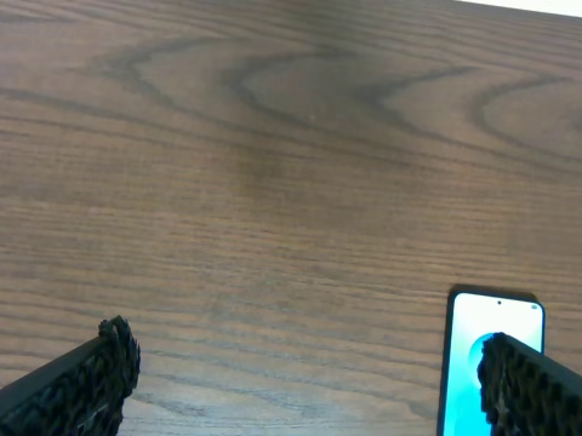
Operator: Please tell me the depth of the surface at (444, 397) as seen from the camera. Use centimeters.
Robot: 28cm
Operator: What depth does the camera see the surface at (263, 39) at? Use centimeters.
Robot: 32cm
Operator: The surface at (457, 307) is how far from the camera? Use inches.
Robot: 11in
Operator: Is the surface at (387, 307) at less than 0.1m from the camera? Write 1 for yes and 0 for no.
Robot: 0
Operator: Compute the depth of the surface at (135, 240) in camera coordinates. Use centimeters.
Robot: 29cm
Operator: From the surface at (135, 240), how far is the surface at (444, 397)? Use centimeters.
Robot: 25cm
